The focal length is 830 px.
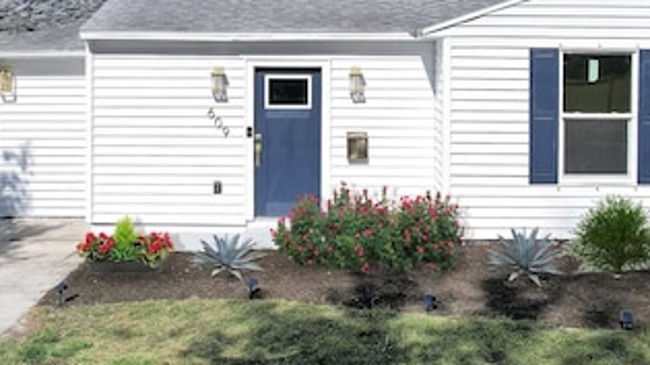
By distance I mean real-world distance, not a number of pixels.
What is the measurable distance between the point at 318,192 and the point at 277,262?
77.3 inches

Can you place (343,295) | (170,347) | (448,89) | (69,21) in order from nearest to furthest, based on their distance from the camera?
(170,347)
(343,295)
(448,89)
(69,21)

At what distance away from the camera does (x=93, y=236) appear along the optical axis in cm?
869

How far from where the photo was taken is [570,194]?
925cm

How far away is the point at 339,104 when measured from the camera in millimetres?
10129

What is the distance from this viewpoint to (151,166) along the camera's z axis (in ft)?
33.5

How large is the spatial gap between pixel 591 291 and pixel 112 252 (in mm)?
4661

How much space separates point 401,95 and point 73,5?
622 centimetres

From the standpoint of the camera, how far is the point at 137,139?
1016 cm

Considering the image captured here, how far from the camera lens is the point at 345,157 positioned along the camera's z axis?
1019 cm

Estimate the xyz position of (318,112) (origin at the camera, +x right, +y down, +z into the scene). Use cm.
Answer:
(-7, -87, 1021)

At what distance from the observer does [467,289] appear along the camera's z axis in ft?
24.6

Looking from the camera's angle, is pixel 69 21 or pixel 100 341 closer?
pixel 100 341

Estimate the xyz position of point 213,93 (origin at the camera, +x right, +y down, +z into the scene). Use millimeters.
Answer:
(-1339, -1077, 10083)

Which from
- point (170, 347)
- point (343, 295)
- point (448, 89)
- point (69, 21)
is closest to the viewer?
point (170, 347)

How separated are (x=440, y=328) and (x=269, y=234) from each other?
149 inches

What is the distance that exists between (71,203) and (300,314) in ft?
20.2

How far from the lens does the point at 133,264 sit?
8.49 meters

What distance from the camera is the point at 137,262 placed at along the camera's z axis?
854 cm

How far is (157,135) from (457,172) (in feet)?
11.9

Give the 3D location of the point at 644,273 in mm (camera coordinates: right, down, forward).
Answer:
(3077, 871, 7917)

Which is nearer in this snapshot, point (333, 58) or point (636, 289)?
point (636, 289)

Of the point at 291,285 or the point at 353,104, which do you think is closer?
the point at 291,285
